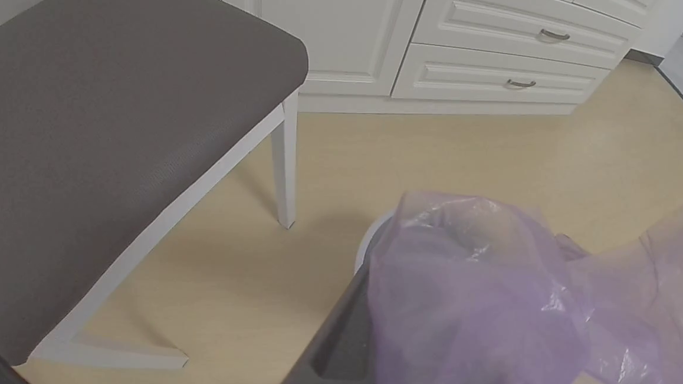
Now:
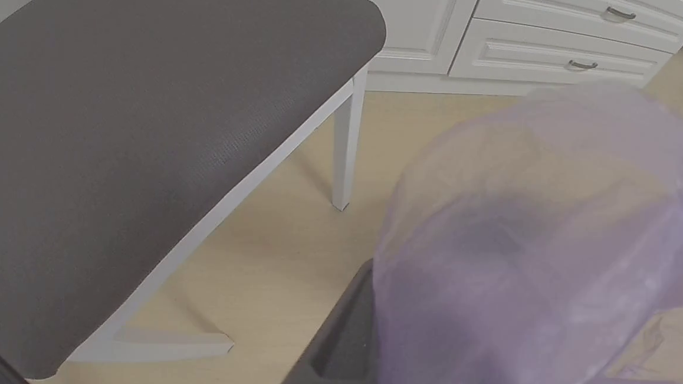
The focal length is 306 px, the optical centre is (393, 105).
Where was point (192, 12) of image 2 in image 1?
[138, 49]
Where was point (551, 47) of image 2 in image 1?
[489, 68]
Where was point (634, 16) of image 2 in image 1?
[568, 36]
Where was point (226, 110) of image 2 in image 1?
[163, 140]
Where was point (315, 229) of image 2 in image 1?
[263, 246]
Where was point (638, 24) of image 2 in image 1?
[573, 44]
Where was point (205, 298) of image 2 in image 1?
[159, 315]
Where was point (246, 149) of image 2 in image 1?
[180, 172]
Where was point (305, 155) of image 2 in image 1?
[252, 175]
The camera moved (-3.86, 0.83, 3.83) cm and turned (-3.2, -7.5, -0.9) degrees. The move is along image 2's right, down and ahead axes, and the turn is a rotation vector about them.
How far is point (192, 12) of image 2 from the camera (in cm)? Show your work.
Same point in image 1: (138, 49)
Lens distortion: too large to triangulate
Estimated depth ~ 22.6 cm
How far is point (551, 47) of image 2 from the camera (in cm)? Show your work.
Same point in image 1: (489, 68)
Lens distortion: too large to triangulate
Estimated depth ~ 72.8 cm
